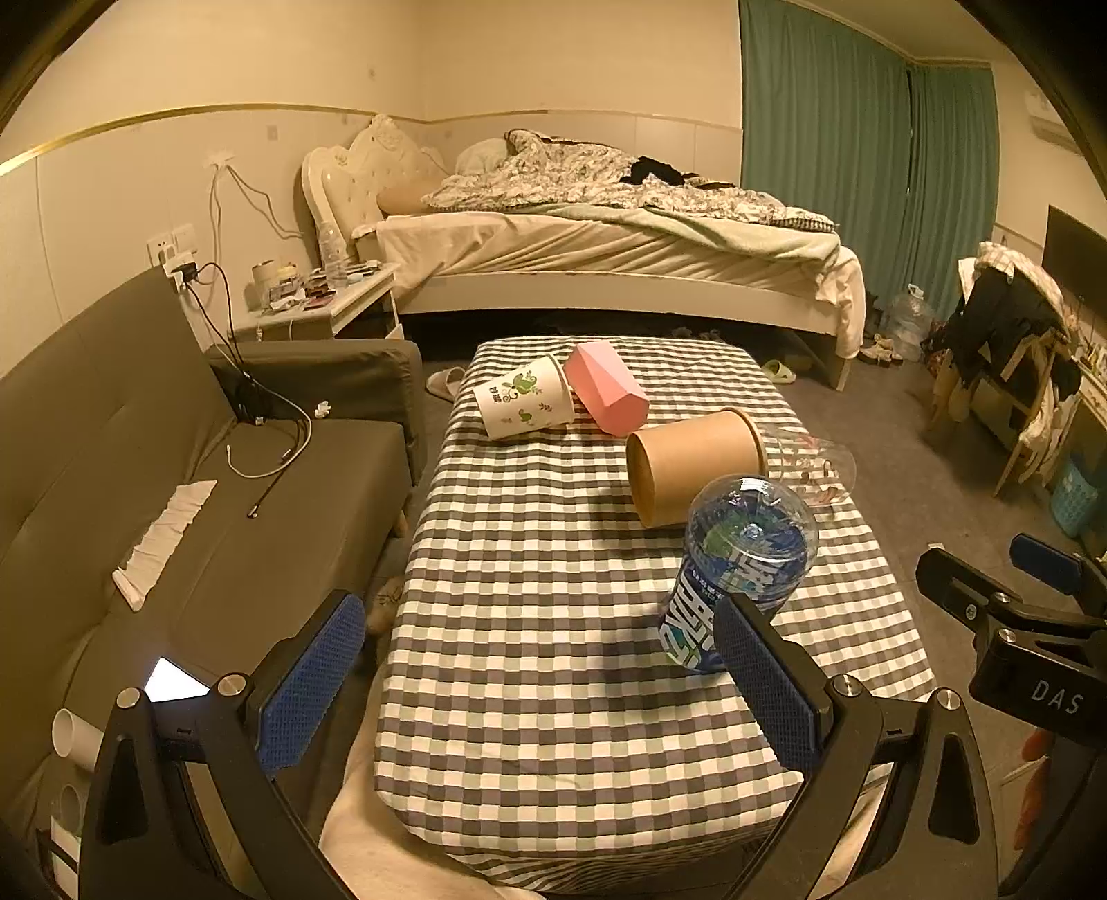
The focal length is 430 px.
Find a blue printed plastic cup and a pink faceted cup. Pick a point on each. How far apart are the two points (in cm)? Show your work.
Blue printed plastic cup: at (737, 567), depth ≈ 17.3 cm
Pink faceted cup: at (605, 387), depth ≈ 38.5 cm
Gap in the image plane ≈ 12.5 cm
Depth gap = 38.5 − 17.3 = 21.2 cm
Distance = √(gap in the image plane² + depth gap²) = √(12.5² + 21.2²) = 24.6 cm
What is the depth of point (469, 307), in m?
1.407
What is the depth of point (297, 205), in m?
1.115
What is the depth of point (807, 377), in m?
1.547
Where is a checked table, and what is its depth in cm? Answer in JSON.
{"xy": [553, 657], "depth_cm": 24.3}
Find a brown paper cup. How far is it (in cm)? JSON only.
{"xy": [695, 464], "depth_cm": 27.4}
